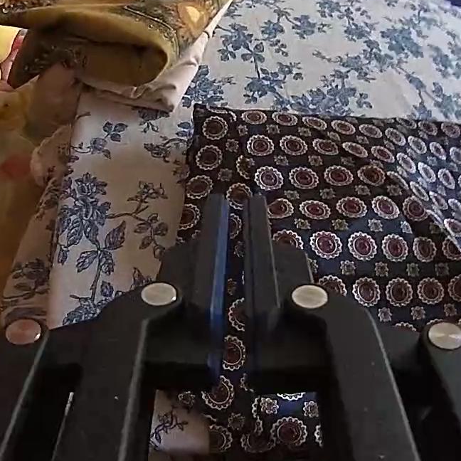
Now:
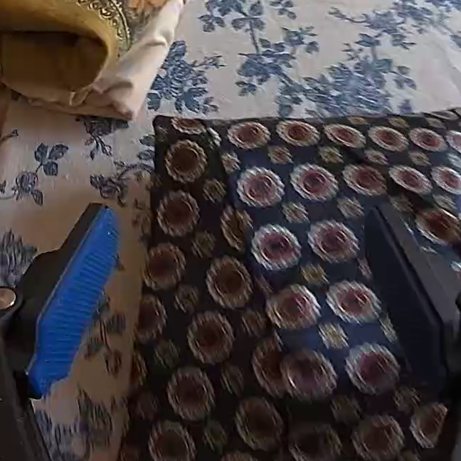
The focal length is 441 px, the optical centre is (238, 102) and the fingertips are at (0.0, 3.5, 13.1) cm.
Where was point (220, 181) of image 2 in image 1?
[236, 140]
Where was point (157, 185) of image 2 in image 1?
[196, 142]
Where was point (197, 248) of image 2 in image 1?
[220, 177]
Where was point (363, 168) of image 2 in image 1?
[325, 140]
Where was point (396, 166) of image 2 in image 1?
[347, 142]
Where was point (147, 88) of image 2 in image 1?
[183, 93]
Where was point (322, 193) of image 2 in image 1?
[298, 152]
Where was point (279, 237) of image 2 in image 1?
[270, 173]
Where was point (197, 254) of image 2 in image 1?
[220, 180]
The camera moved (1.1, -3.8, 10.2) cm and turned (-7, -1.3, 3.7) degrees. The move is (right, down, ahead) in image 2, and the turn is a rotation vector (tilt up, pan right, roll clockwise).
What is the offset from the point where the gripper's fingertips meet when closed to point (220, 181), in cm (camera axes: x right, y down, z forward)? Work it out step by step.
Match in image 1: (236, 140)
Lens distortion: small
Corrected for the turn = (236, 140) rotated by (7, 1.3, -3.7) degrees = (247, 86)
Parallax in y = 86 - 181 = -95 px
Pixels from centre = 86 - 102 = -16 px
Depth = (focal length * move down - pixels from centre * move ahead) / parallax = (441 * (-3.8) - (-16) * 10.2) / (-95) = (-1675.8 - (-163.2)) / (-95) = -1512.6 / (-95) = 15.9 cm
Right of the camera = (x - centre x) * depth / focal length = (220 - 238) * 15.9 / 441 = -0.6 cm
Down from the camera = (y - centre y) * depth / focal length = (181 - 102) * 15.9 / 441 = 2.8 cm
Offset = (right, down, depth) - fingertips = (-0.6, 2.8, 15.9) - (0.0, 3.5, 13.1) = (-0.6, -0.7, 2.8) cm
Between the fingers? no
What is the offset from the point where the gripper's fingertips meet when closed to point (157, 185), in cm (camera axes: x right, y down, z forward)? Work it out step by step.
Match in image 1: (196, 142)
Lens distortion: small
Corrected for the turn = (196, 142) rotated by (7, 1.3, -3.7) degrees = (207, 90)
Parallax in y = 90 - 185 = -95 px
Pixels from centre = 90 - 102 = -12 px
Depth = (focal length * move down - pixels from centre * move ahead) / parallax = (441 * (-3.8) - (-12) * 10.2) / (-95) = (-1675.8 - (-122.4)) / (-95) = -1553.4 / (-95) = 16.4 cm
Right of the camera = (x - centre x) * depth / focal length = (157 - 238) * 16.4 / 441 = -3.0 cm
Down from the camera = (y - centre y) * depth / focal length = (185 - 102) * 16.4 / 441 = 3.1 cm
Offset = (right, down, depth) - fingertips = (-3.0, 3.1, 16.4) - (0.0, 3.5, 13.1) = (-3.0, -0.4, 3.3) cm
Between the fingers? no
